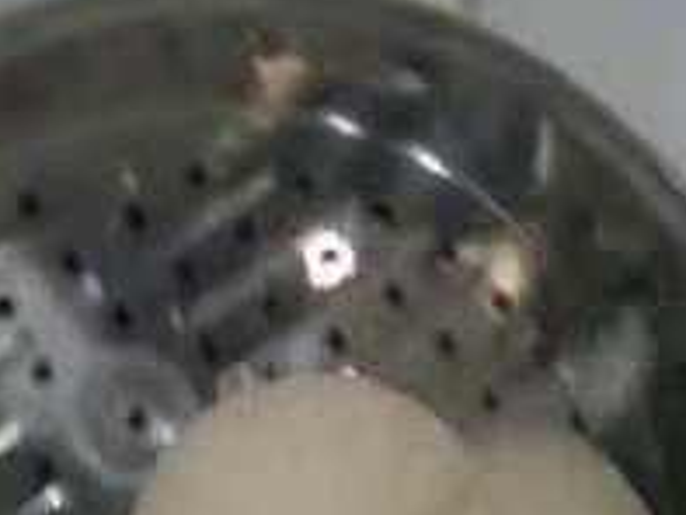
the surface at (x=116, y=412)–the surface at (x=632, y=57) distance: 14 inches
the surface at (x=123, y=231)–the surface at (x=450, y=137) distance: 4 inches
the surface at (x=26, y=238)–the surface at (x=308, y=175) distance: 4 inches
